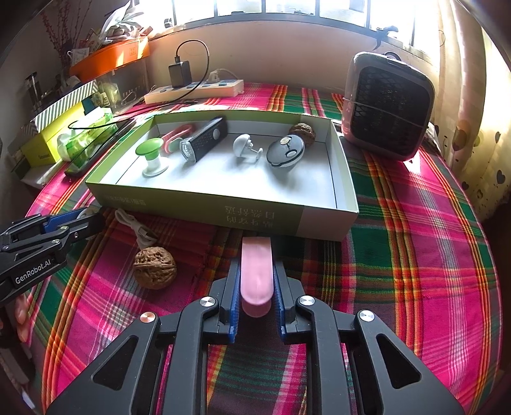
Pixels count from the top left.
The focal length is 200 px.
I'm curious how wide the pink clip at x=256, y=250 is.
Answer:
around 17 mm
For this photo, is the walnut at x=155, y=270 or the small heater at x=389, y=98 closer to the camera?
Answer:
the walnut
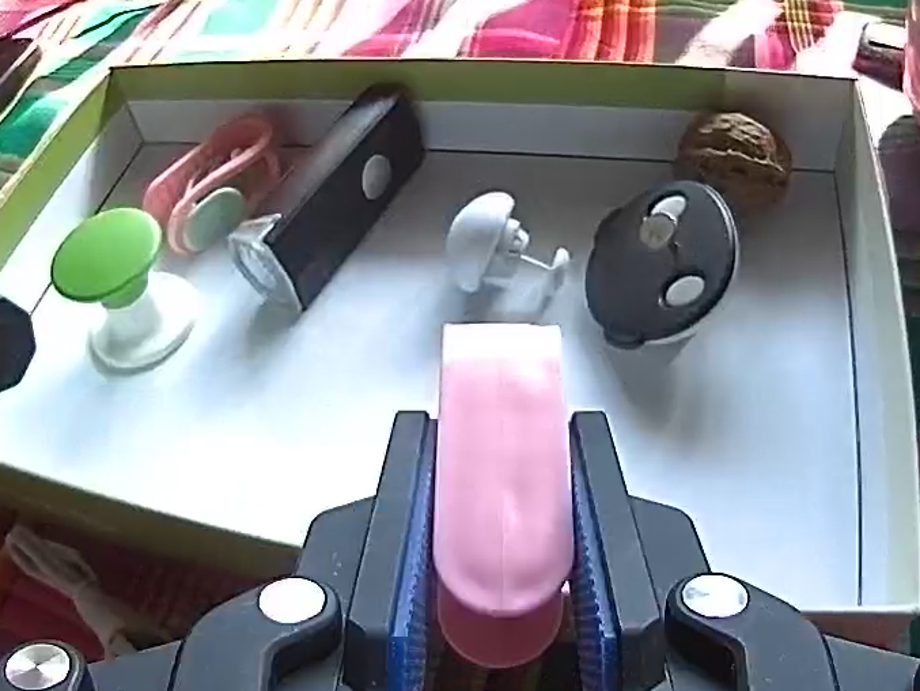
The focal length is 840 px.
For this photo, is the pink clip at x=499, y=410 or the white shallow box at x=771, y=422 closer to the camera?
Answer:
the pink clip
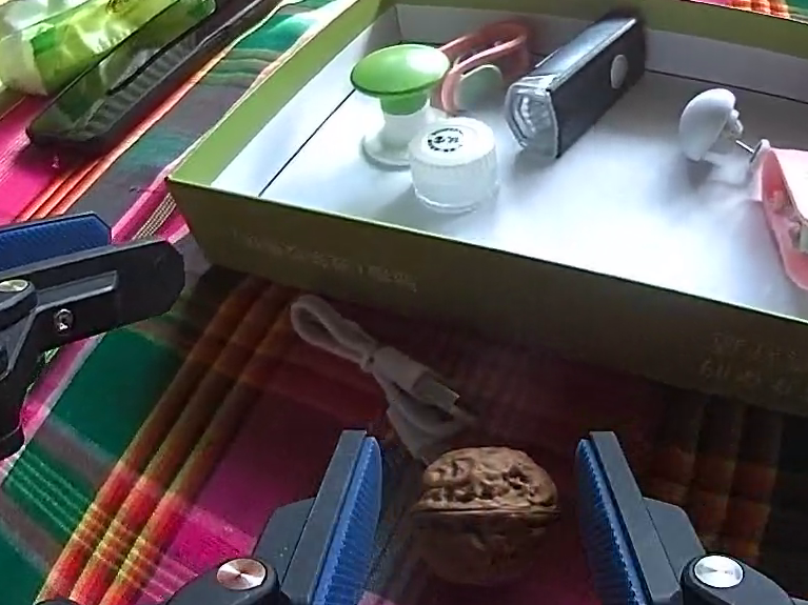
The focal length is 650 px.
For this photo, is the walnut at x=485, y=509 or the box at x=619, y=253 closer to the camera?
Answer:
the walnut
